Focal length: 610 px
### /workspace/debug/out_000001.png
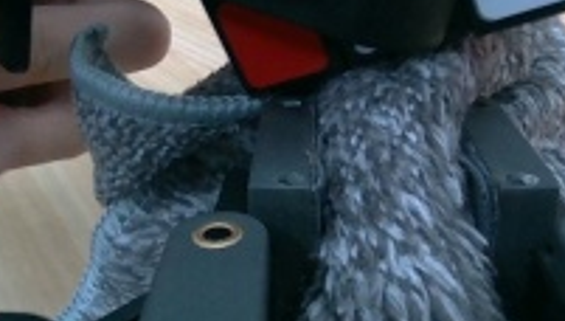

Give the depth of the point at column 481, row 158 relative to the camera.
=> 7.7 centimeters
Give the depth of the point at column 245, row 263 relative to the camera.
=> 6.7 centimeters
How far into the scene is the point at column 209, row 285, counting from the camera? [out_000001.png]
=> 6.4 centimeters
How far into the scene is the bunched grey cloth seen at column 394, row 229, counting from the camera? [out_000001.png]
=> 7.1 centimeters
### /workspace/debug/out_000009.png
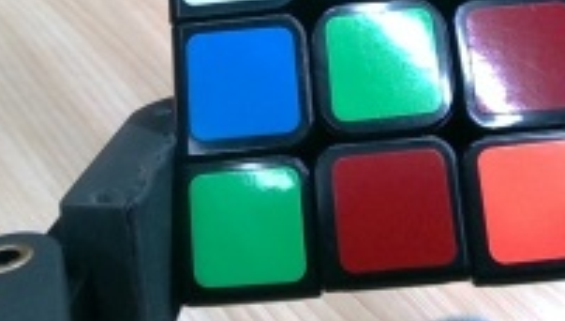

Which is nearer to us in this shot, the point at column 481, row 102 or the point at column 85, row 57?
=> The point at column 481, row 102
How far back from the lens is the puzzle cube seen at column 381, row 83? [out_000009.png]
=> 8.3 centimeters
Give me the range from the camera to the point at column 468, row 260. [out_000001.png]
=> 7.2 centimeters
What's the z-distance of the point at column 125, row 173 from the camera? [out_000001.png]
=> 9.8 centimeters
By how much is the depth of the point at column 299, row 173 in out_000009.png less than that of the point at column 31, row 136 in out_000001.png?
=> 6.9 centimeters
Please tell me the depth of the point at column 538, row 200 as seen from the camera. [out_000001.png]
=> 7.1 centimeters
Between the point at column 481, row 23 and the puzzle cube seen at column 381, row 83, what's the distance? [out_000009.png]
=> 1.6 centimeters
